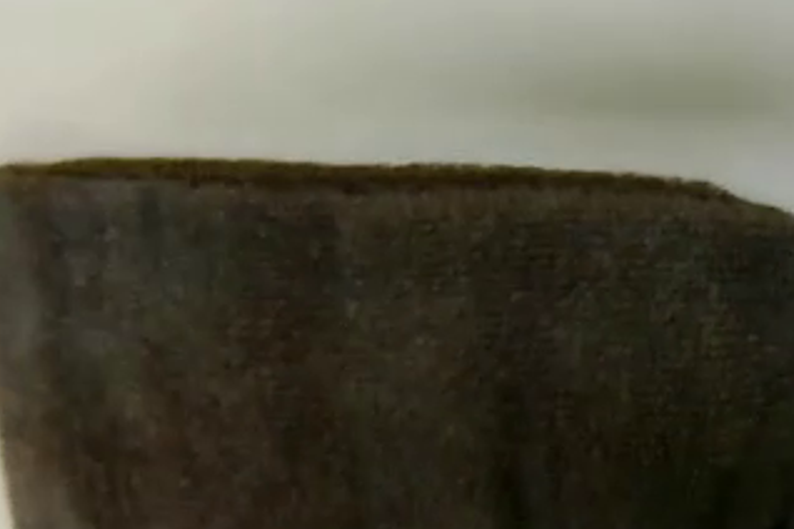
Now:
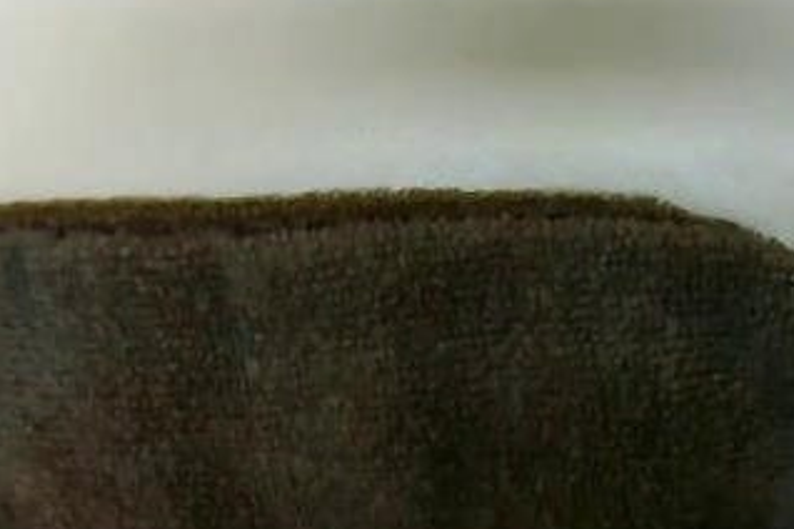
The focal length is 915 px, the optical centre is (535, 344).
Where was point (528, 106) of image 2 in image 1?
[597, 99]
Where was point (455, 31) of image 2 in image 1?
[539, 34]
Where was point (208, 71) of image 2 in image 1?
[329, 56]
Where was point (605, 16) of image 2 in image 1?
[666, 27]
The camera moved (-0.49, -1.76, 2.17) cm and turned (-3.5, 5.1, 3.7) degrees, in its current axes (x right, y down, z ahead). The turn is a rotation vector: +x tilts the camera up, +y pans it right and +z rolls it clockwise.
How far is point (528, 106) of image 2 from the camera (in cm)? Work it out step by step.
Match in image 1: (597, 99)
Lens distortion: small
Corrected for the turn = (597, 99) rotated by (3.5, -5.1, -3.7) degrees = (498, 37)
Shift in y = 37 - 106 = -69 px
Pixels from centre = 37 - 344 = -307 px
Depth = (focal length * move down - pixels from centre * move ahead) / shift = (915 * (-1.76) - (-307) * 2.17) / (-69) = (-1610.4 - (-666.19)) / (-69) = -944.21 / (-69) = 13.7 cm
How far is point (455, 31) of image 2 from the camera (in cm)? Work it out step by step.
Match in image 1: (539, 34)
Lens distortion: too large to triangulate
Estimated depth ~ 13.2 cm
